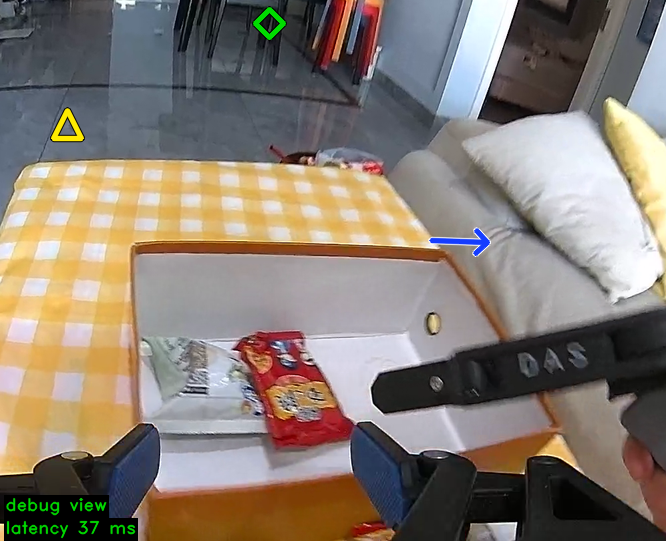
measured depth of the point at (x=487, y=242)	85.3 centimetres
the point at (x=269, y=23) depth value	309.6 centimetres
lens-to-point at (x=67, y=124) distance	162.5 centimetres
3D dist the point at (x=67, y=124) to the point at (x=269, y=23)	194.2 centimetres
